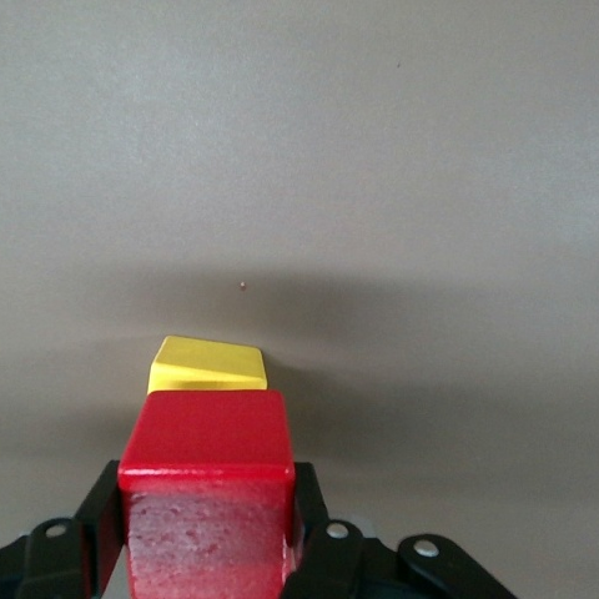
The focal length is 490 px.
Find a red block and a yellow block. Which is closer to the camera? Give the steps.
Red block: at (206, 467), depth: about 14.0 cm
Yellow block: at (187, 362), depth: about 22.2 cm
Comparison: 14.0 < 22.2
Closer: red block
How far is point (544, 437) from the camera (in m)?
0.267
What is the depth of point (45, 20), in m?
0.221
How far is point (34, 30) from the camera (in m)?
0.222
